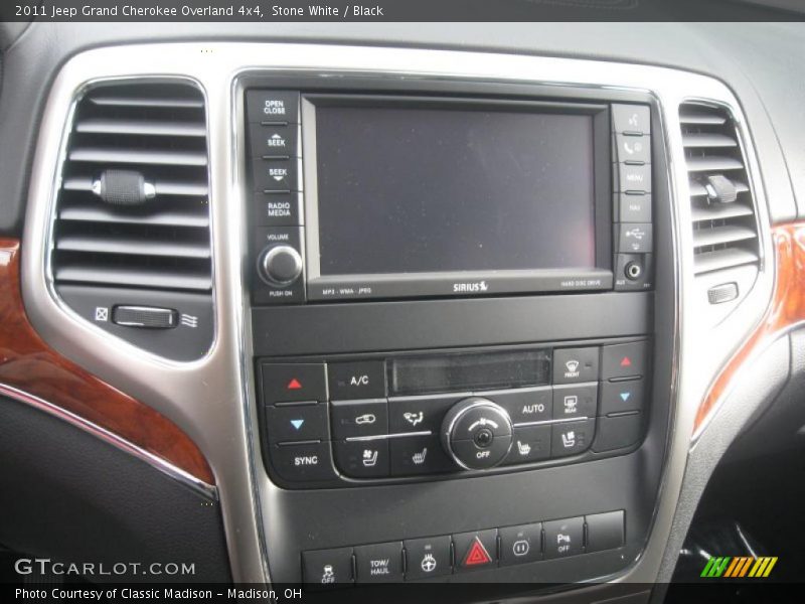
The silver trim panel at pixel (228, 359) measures 378 mm across.
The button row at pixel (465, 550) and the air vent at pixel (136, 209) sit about 253 mm from each other.
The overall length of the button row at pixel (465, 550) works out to 175 mm.
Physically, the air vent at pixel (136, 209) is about 133 mm in length.
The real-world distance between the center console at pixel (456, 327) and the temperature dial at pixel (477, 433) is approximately 57 mm.
